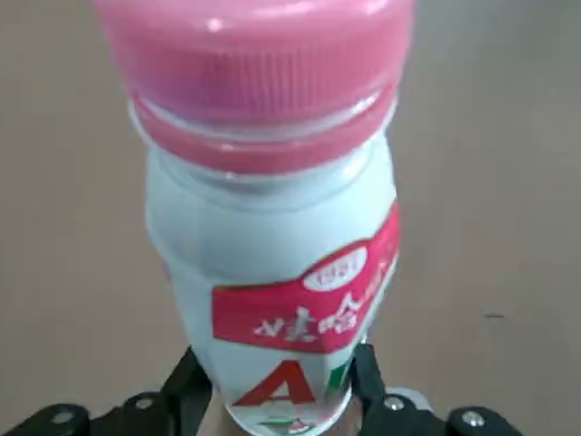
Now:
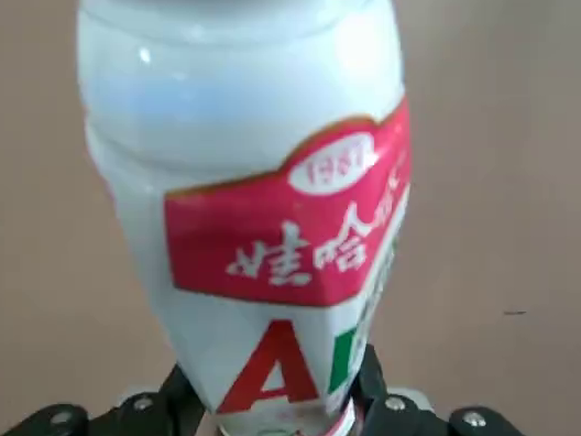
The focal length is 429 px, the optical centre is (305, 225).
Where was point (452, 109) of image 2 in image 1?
[458, 119]
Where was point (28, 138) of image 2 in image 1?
[59, 117]
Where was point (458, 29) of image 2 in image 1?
[473, 36]
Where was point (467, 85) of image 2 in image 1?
[475, 96]
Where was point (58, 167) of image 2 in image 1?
[88, 149]
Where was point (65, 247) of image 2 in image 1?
[94, 225]
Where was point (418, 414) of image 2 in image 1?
on the gripper
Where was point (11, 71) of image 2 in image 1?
[43, 47]
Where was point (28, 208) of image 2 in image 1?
[60, 186]
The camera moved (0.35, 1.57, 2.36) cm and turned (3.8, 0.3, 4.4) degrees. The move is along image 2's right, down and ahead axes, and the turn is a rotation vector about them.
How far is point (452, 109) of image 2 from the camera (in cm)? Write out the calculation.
Match in image 1: (458, 119)
Lens distortion: small
Without the rotation = (458, 119) rotated by (-3.8, -0.3, -4.4) degrees = (446, 138)
Parallax in y = 138 - 109 = 29 px
Pixels from centre = 138 - 225 = -87 px
Depth = (focal length * move down - pixels from centre * move ahead) / parallax = (429 * 1.57 - (-87) * 2.36) / 29 = (673.53 - (-205.32)) / 29 = 878.85 / 29 = 30.3 cm
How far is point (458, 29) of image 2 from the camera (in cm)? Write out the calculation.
Match in image 1: (473, 36)
Lens distortion: small
Without the rotation = (473, 36) rotated by (-3.8, -0.3, -4.4) degrees = (452, 58)
Parallax in y = 58 - 29 = 29 px
Pixels from centre = 58 - 225 = -167 px
Depth = (focal length * move down - pixels from centre * move ahead) / parallax = (429 * 1.57 - (-167) * 2.36) / 29 = (673.53 - (-394.12)) / 29 = 1067.65 / 29 = 36.8 cm
